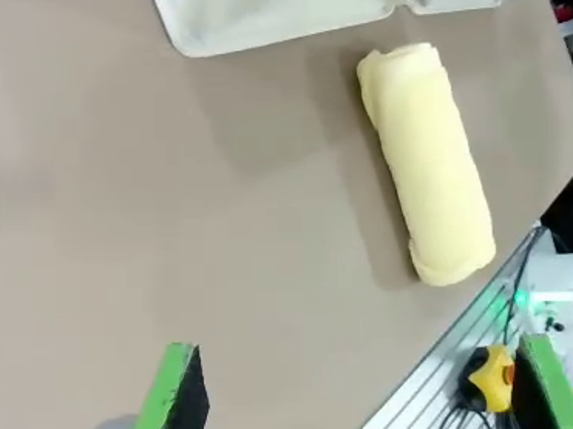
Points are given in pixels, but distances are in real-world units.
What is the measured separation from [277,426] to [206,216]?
154 millimetres

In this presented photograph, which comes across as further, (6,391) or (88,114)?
(88,114)

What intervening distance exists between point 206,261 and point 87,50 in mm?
153

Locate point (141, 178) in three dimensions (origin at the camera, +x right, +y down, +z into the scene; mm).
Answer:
(-90, -22, 337)

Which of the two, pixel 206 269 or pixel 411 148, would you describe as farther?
pixel 411 148

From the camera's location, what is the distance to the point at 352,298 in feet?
1.461

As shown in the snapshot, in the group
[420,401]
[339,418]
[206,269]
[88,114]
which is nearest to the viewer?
[88,114]

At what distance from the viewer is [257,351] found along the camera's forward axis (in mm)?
375

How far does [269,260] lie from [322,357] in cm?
8.7

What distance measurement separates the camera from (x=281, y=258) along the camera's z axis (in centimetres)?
40.2

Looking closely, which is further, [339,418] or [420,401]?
[420,401]

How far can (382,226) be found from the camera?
1.595 feet

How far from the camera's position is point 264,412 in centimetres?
36.9

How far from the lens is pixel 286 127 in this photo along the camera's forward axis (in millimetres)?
425

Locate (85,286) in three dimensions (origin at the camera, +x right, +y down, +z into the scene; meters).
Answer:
(-0.114, 0.040, 0.302)

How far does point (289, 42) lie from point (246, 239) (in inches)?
6.70

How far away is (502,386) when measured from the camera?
29.65 inches

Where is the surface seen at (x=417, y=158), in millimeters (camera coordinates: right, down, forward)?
(110, -47, 461)

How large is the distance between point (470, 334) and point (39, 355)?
698 millimetres

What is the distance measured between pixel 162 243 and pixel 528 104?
637 mm

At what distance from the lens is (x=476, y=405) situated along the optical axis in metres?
0.774

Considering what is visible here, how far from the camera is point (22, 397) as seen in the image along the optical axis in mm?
265

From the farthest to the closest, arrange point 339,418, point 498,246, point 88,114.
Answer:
point 498,246 > point 339,418 > point 88,114
